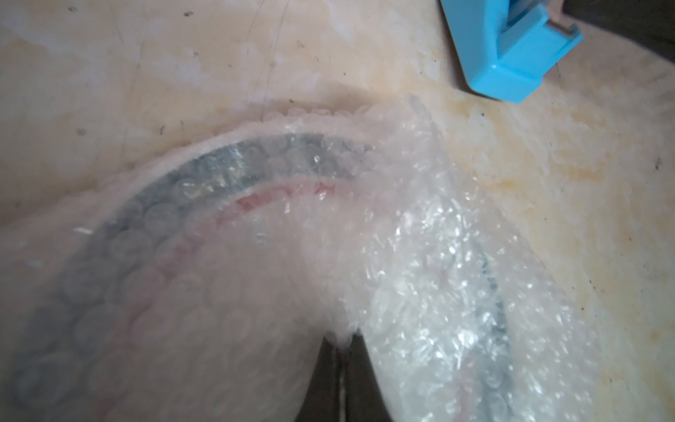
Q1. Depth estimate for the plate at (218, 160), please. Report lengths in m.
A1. 0.090

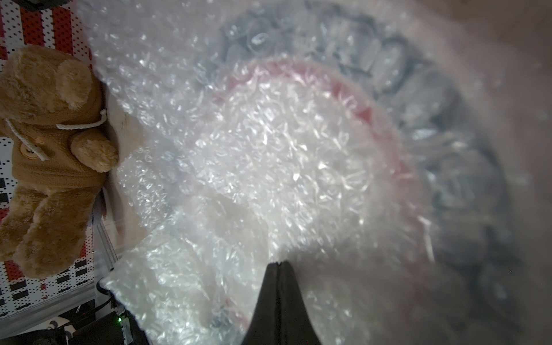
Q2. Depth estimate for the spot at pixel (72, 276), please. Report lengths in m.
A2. 0.576

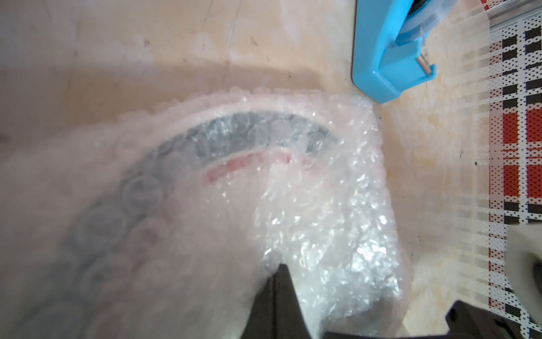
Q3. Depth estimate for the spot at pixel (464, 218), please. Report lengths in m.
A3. 0.318

